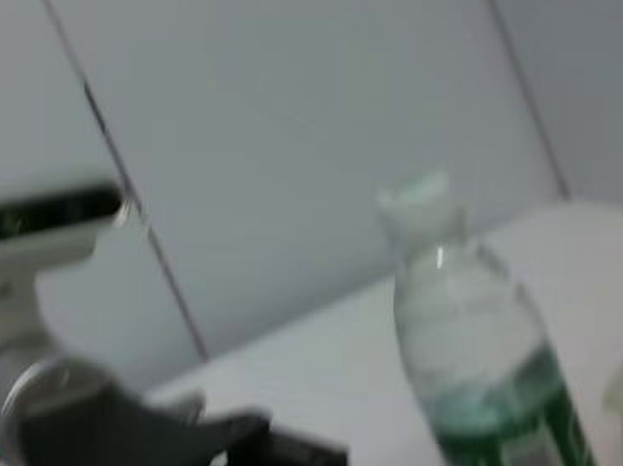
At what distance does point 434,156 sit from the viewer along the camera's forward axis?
2.944ft

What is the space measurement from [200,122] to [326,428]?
0.299 meters

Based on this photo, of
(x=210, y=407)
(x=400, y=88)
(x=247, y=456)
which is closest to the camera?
(x=247, y=456)

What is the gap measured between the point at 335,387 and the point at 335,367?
3.5 centimetres

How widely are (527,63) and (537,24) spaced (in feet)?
0.167

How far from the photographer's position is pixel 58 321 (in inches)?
32.87

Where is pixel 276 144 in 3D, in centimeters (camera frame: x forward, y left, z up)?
(85.9, 3.0, 7.5)

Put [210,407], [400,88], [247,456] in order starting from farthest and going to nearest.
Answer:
[400,88] → [210,407] → [247,456]

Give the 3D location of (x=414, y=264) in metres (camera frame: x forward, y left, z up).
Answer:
(0.409, -0.041, -0.012)

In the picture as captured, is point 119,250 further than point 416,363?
Yes

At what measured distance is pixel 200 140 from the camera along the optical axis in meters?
0.842

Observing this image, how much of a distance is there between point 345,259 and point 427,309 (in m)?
0.490

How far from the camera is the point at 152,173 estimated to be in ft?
2.750

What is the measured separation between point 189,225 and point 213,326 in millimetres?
93

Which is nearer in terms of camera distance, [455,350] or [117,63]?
[455,350]

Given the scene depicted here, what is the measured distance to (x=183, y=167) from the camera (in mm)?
843

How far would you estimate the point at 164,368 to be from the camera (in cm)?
87.3

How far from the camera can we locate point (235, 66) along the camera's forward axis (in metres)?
0.836

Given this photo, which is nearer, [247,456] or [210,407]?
[247,456]

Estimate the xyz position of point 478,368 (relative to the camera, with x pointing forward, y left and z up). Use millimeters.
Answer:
(404, -64, -52)

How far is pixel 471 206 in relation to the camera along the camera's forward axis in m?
0.917

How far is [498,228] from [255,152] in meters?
0.228

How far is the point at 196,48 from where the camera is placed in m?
0.824
